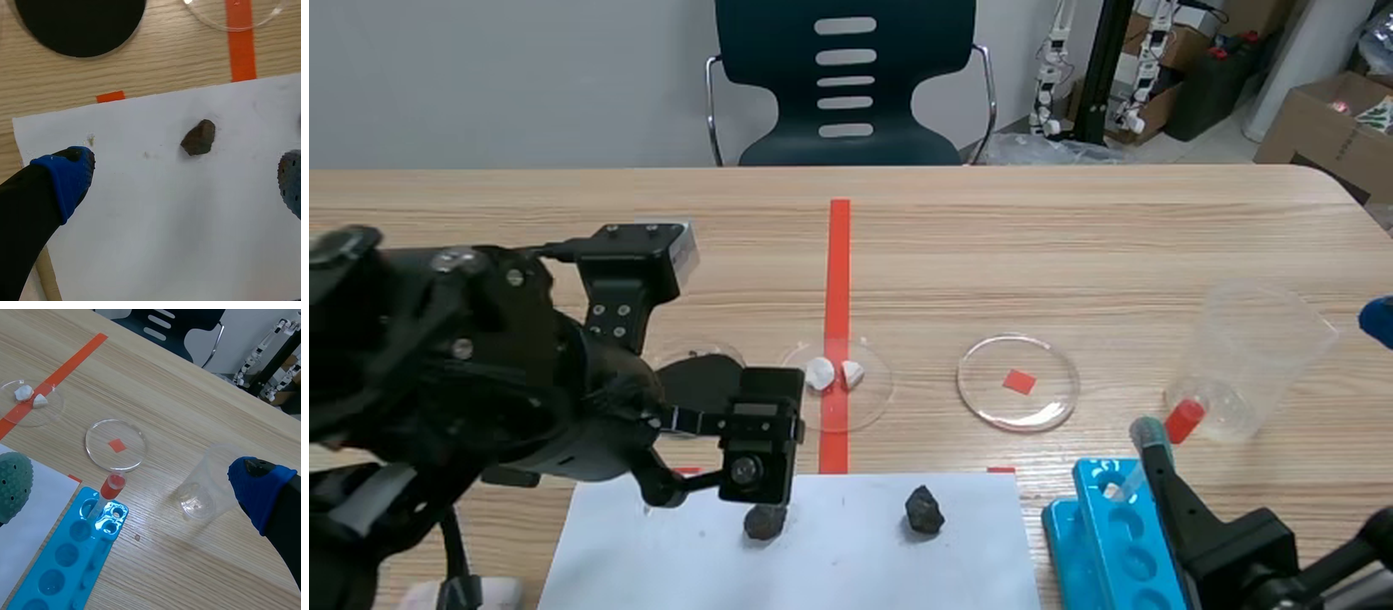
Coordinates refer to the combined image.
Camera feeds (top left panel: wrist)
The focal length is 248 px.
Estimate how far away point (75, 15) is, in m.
0.164
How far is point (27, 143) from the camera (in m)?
0.179
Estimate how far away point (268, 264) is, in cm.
23.2
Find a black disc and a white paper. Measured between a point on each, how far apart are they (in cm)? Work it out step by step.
Black disc: at (81, 19), depth ≈ 16.5 cm
White paper: at (175, 238), depth ≈ 21.3 cm
Offset across the image ≈ 17.7 cm
Depth offset = 21.3 − 16.5 = 4.8 cm
Distance = √(offset across the image² + depth offset²) = √(17.7² + 4.8²) = 18.3 cm
